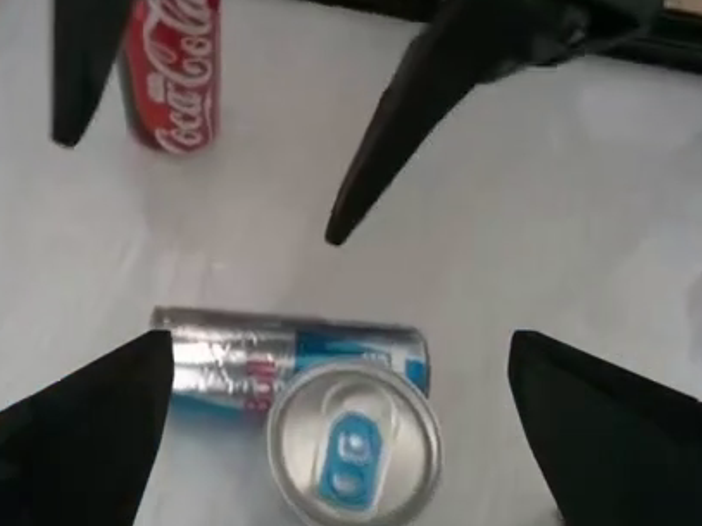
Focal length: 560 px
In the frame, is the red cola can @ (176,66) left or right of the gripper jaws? left
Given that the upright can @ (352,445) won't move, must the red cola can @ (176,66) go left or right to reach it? right
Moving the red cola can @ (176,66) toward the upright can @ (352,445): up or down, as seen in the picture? down
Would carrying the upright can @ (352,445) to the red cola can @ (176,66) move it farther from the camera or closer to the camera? farther
